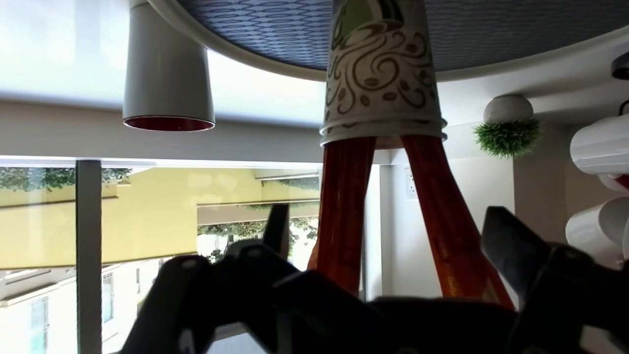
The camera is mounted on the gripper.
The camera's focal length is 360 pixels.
> what is distance between the spot at (329, 77) and the spot at (498, 124)
Report lengths in centimetres. A rough figure will do.
58
> How far away from the viewer does the spot at (185, 203) sit (centimetres)? A rough figure will do.
113
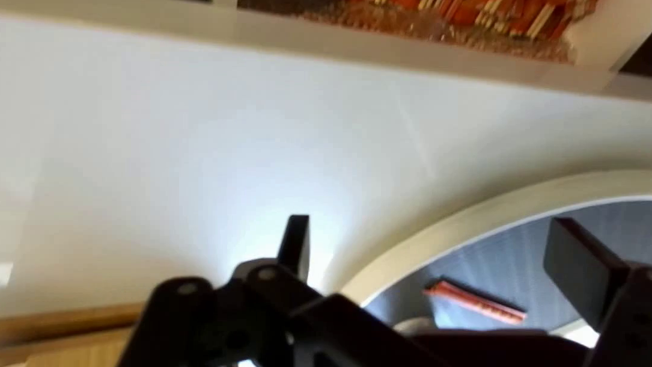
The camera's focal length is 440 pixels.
> what is distance between the spot at (496, 138) and the spot at (337, 112)
Report lengths in centimetres. A rough figure will do.
13
> How far away from the viewer does the spot at (337, 112) sit (centimetres)? A rough figure will do.
25
